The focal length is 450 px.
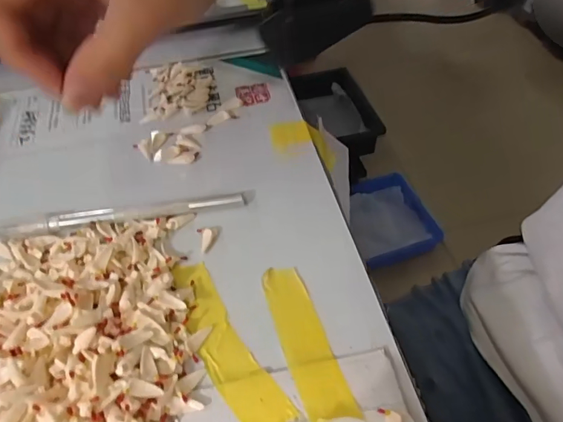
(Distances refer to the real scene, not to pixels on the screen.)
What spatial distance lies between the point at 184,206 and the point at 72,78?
82 millimetres

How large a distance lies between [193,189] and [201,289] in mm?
67

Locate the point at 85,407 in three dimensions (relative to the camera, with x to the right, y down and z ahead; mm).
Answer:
(-72, 73, 171)

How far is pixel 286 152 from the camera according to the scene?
28.0cm

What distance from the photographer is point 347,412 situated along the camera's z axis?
17.7 centimetres

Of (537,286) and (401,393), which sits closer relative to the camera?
(401,393)

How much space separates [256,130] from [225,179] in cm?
4.6

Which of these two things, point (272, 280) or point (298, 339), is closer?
point (298, 339)

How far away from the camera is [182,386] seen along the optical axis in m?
0.187

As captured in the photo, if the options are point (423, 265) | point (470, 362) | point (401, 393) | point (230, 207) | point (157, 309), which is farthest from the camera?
point (423, 265)

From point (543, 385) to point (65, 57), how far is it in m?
0.340

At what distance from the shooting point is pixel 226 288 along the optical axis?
22.0 cm

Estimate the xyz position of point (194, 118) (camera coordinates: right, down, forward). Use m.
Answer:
(-0.057, -0.061, 0.300)

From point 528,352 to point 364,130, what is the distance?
92.8cm

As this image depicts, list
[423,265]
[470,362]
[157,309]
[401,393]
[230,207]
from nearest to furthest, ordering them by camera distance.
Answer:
[401,393], [157,309], [230,207], [470,362], [423,265]

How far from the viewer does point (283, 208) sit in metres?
0.251

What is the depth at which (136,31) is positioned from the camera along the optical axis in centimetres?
20.2

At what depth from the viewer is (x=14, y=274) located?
22.7 cm

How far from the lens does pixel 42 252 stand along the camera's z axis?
0.239m

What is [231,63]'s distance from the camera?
0.343m

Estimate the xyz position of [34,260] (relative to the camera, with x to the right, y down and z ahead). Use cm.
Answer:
(-12.4, 2.5, 23.2)

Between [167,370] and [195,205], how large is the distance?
0.296 ft
